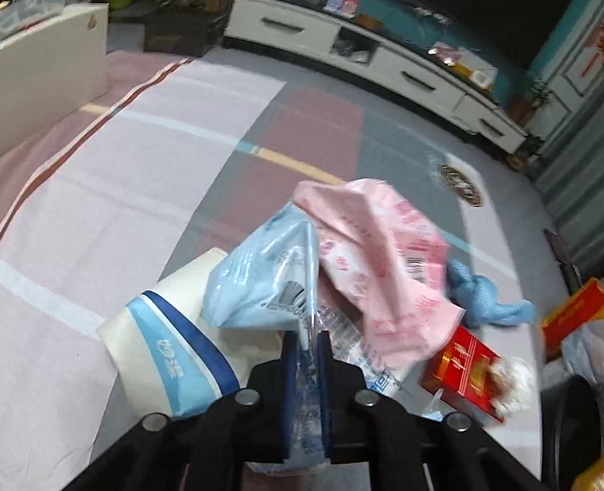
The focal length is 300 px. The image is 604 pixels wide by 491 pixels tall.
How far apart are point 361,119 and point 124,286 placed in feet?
1.201

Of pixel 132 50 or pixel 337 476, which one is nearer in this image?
pixel 337 476

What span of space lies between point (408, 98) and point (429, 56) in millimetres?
323

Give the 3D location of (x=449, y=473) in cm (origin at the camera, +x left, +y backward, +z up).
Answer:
(-3.5, -4.8, -5.2)

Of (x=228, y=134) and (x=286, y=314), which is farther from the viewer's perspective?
(x=228, y=134)

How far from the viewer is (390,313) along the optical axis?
0.534 feet

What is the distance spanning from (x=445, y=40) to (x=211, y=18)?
1418 millimetres

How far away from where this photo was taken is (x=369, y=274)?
185 millimetres

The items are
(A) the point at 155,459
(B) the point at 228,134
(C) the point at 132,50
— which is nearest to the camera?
(A) the point at 155,459

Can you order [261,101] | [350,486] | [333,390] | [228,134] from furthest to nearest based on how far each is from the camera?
[261,101] > [228,134] > [350,486] > [333,390]

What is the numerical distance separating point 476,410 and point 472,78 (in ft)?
6.828

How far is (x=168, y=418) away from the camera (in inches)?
2.51

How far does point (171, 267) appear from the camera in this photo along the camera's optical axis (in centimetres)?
18.4

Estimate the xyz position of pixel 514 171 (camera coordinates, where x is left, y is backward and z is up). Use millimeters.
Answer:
(-1727, -1929, 633)

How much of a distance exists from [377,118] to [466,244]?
0.764ft

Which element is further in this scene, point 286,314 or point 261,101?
point 261,101

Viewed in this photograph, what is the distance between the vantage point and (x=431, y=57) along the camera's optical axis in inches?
56.70

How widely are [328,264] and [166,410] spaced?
0.437 feet

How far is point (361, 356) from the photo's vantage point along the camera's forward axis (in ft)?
0.548

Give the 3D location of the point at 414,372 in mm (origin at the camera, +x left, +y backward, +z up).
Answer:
(-84, -196, -93)

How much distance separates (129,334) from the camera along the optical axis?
11.1 centimetres

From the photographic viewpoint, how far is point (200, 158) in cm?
25.0

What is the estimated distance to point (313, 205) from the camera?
203 millimetres
